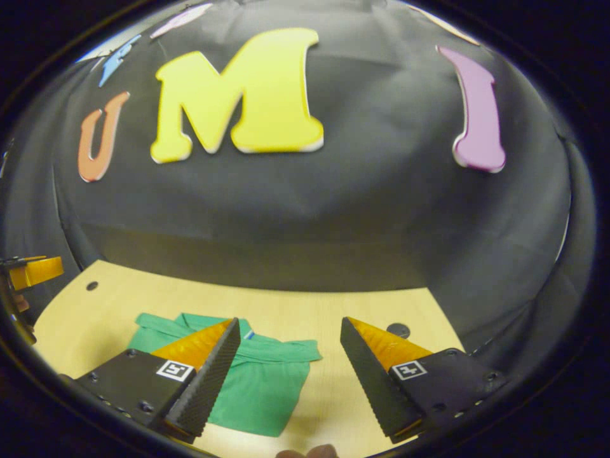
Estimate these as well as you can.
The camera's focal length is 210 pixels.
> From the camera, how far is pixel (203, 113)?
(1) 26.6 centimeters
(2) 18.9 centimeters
1
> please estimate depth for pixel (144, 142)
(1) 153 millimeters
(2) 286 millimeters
2
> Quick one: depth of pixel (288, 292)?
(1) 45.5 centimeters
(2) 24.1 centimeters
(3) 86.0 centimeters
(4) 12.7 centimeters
1
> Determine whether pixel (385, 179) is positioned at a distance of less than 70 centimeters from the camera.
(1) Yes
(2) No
1
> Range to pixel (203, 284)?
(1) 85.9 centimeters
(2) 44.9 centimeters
2
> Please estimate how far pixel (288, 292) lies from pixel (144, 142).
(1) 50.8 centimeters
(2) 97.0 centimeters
1
